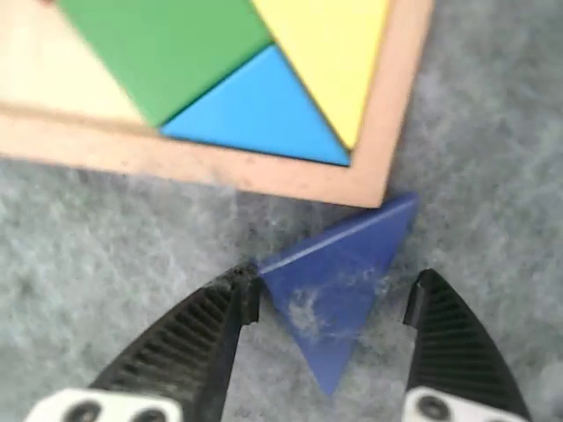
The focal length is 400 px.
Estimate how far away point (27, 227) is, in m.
0.116
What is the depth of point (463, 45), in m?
0.103
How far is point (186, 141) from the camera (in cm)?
10.3
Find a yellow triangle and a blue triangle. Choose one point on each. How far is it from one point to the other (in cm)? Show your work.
Yellow triangle: at (329, 39), depth ≈ 9.5 cm
Blue triangle: at (260, 110), depth ≈ 9.9 cm
Offset across the image ≈ 2.3 cm
Depth offset = 9.9 - 9.5 = 0.4 cm
Total distance = √(offset across the image² + depth offset²) = √(2.3² + 0.4²) = 2.3 cm
